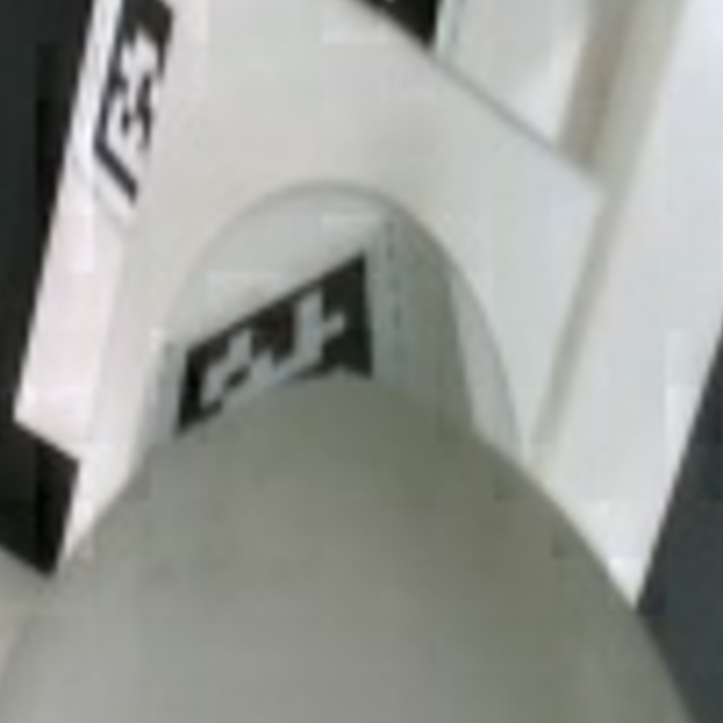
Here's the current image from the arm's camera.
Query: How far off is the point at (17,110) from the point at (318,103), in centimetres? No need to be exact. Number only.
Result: 8
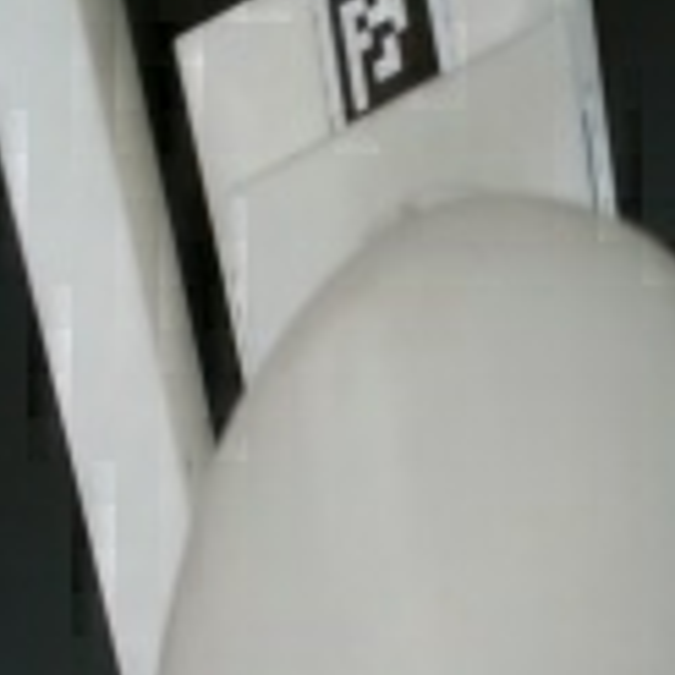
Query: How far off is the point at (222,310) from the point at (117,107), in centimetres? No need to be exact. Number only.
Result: 4
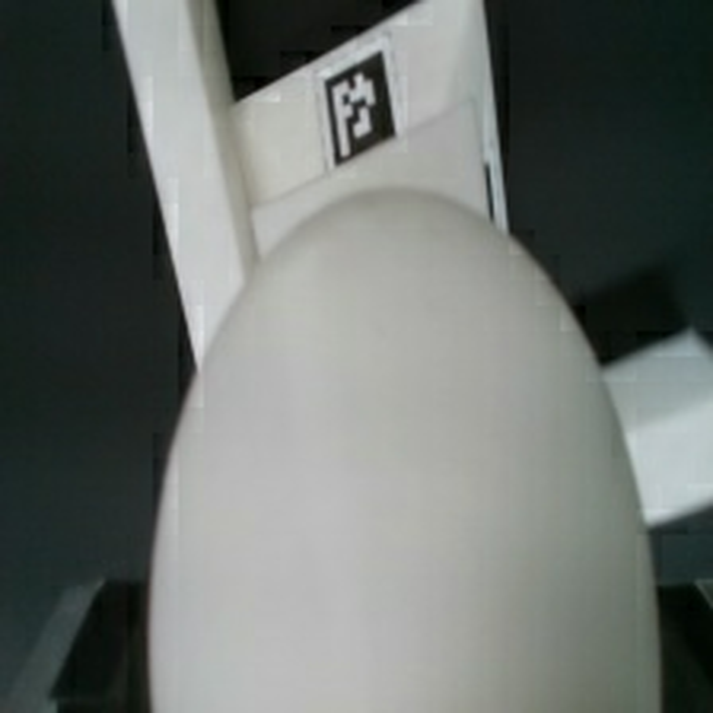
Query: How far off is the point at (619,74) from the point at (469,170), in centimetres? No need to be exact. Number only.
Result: 9
